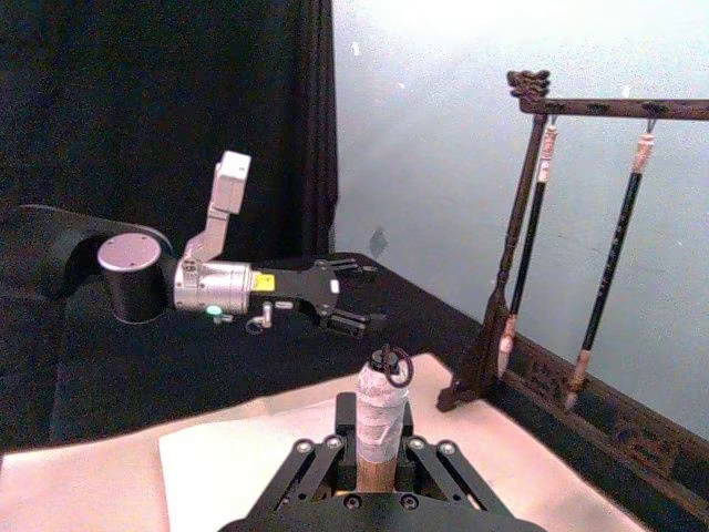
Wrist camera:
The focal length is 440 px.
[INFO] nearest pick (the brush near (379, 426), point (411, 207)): brush near (379, 426)
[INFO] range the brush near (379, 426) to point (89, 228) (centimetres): 44.7
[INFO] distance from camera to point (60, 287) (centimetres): 44.1
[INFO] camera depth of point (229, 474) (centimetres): 39.0
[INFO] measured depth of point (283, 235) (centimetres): 116.2
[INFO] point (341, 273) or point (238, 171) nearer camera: point (238, 171)
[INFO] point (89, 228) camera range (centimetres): 45.5
